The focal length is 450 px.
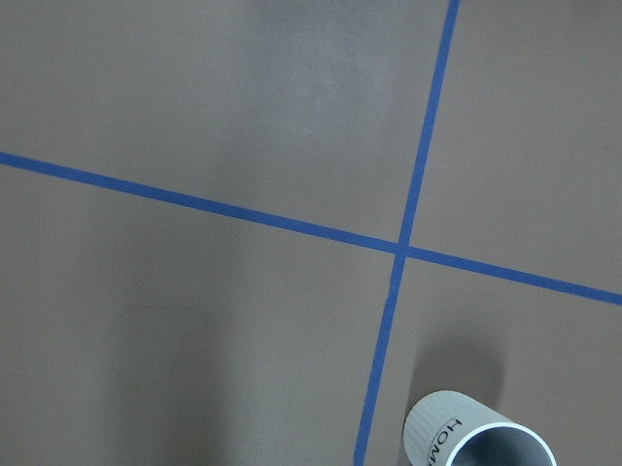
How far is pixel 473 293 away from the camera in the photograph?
0.406m

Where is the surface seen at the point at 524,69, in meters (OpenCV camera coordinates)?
(0.203, -0.155, 0.429)

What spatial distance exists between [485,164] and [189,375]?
32.3 centimetres

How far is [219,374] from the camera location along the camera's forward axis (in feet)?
1.240

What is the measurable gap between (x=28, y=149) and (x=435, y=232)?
14.13 inches

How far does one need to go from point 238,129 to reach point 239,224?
84mm

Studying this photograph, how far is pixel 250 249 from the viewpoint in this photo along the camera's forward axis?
0.389 metres

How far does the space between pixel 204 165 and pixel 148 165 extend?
4.7 cm

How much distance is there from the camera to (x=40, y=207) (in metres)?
0.374

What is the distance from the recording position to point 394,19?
0.419m

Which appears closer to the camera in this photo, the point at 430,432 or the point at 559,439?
the point at 430,432

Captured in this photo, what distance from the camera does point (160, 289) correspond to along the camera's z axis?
0.379 metres

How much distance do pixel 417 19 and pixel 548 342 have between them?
32.2 cm

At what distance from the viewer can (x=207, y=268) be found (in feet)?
1.260

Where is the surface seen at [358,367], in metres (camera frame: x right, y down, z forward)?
(0.040, 0.118, 0.390)

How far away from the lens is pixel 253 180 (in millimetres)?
394

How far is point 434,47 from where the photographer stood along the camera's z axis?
1.378 feet

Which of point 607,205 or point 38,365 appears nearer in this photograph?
point 38,365

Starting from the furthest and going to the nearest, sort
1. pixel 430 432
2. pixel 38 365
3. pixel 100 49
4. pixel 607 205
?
pixel 607 205 → pixel 100 49 → pixel 38 365 → pixel 430 432

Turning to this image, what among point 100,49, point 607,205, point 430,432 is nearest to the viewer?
point 430,432

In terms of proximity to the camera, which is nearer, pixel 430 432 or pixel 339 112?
pixel 430 432

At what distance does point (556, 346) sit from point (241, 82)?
0.372m

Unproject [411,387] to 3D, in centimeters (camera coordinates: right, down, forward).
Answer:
(8.7, 13.7, 39.4)
